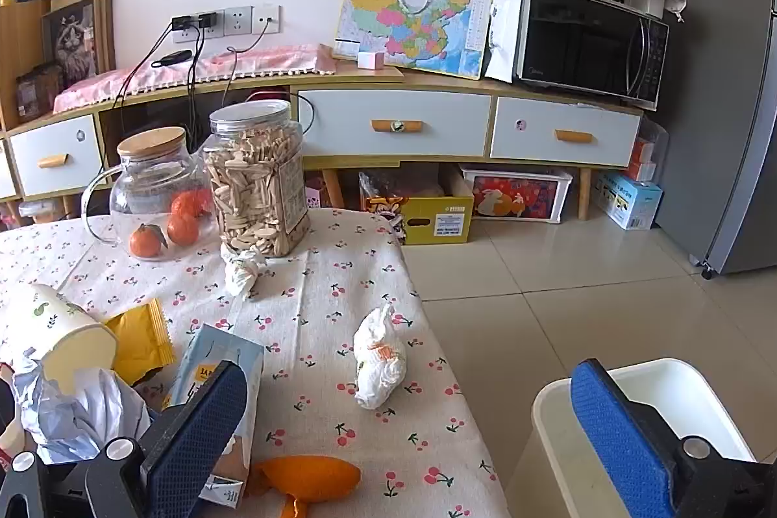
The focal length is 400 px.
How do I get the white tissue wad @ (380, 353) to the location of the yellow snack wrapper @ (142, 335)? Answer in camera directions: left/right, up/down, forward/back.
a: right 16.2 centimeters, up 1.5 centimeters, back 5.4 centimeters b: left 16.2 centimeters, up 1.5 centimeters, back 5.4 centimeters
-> b
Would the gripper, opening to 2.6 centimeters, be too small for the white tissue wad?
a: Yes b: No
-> a
